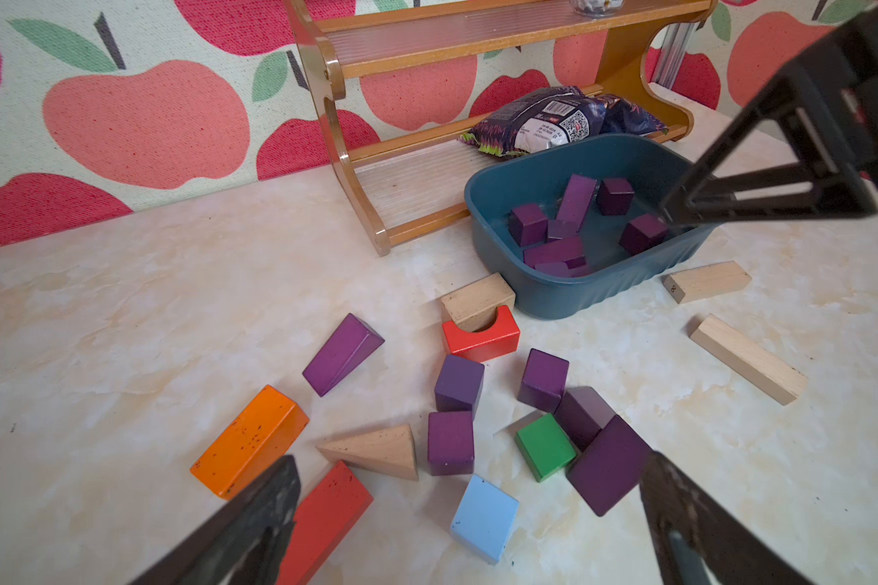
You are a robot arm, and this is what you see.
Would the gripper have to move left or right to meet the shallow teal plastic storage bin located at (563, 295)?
Right

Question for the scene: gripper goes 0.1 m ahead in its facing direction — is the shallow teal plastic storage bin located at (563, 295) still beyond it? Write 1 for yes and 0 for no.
1

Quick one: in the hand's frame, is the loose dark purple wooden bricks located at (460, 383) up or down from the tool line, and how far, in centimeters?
8 cm down

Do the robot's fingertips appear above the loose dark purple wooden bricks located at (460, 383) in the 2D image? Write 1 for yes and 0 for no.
0

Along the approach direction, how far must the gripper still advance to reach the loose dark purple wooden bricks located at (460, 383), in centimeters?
About 12 cm

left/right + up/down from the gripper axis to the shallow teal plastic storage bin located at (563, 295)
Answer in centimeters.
8 cm right, then 4 cm down

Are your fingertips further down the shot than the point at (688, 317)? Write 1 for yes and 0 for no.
1

